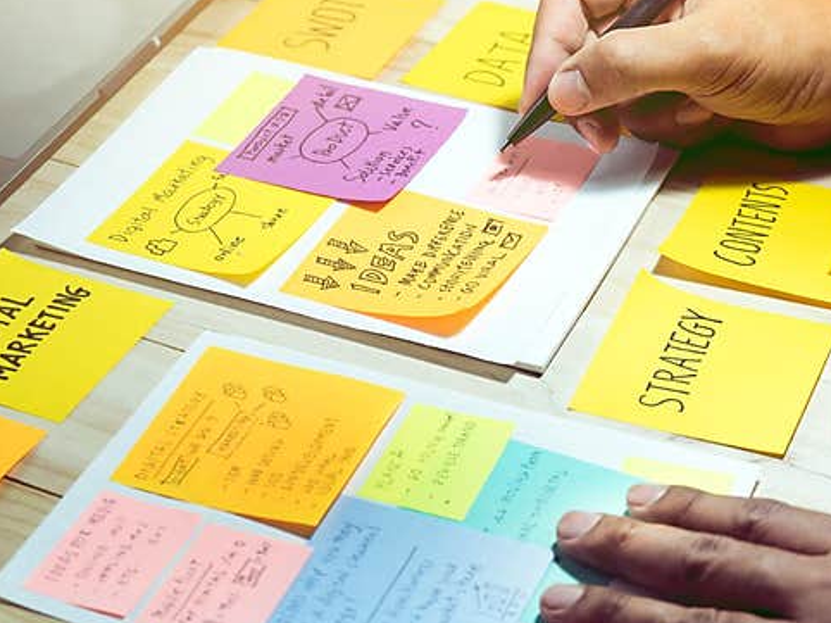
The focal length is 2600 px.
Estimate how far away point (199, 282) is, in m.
0.941
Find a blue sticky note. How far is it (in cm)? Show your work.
Location: (409, 573)
Endpoints: (299, 573), (543, 573)
Apparent span = 543 - 299 = 244 px
Real span ~ 7.7 cm
Depth = focal length * real span / apparent span = 2600 * 7.7 / 244 = 82.0 cm
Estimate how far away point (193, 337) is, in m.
0.917
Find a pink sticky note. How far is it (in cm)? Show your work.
Location: (343, 140)
Endpoints: (224, 157), (461, 121)
Apparent span = sqrt((461 - 224)**2 + (157 - 121)**2) = 240 px
Real span ~ 9.2 cm
Depth = focal length * real span / apparent span = 2600 * 9.2 / 240 = 99.7 cm
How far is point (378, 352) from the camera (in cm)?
90.4
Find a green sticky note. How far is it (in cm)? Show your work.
Location: (437, 461)
Endpoints: (361, 496), (512, 425)
Apparent span = sqrt((512 - 361)**2 + (496 - 425)**2) = 167 px
Real span ~ 5.5 cm
Depth = focal length * real span / apparent span = 2600 * 5.5 / 167 = 85.6 cm
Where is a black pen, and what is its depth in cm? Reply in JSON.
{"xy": [643, 12], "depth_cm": 99.4}
